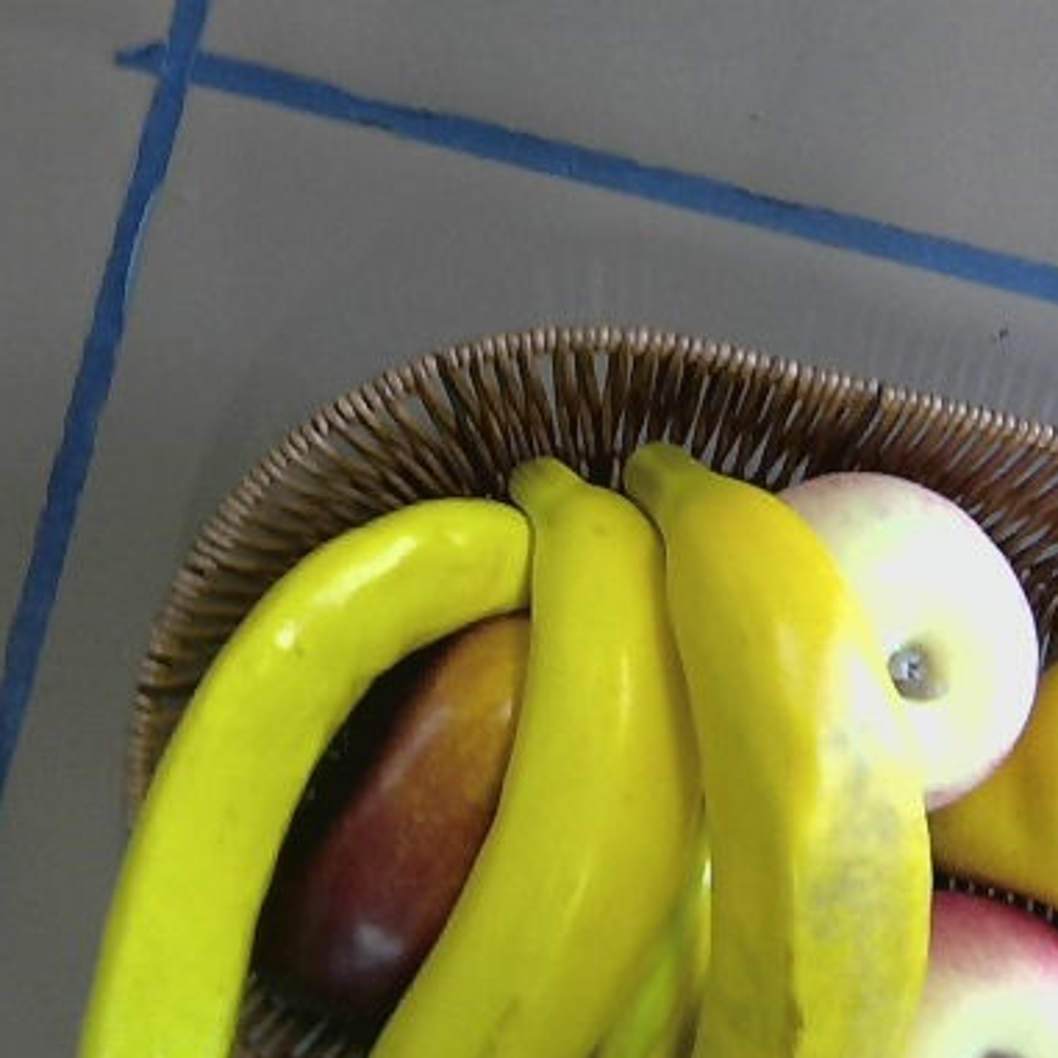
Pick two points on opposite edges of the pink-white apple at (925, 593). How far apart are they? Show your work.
Real span ≈ 7.0 cm
Edges: (869, 474), (1002, 755)
Apparent span = √((1002 − 869)² + (755 − 474)²) = 311 px
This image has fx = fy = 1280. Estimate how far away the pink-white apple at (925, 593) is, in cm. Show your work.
Distance = focal length × real span / apparent span = 1280 × 7.0 / 311 = 28.8 cm
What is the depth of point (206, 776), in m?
0.299
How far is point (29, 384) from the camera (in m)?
0.366
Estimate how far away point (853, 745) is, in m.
0.248
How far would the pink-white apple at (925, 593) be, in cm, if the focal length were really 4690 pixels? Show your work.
Distance = focal length × real span / apparent span = 4690 × 7.0 / 311 = 105.6 cm
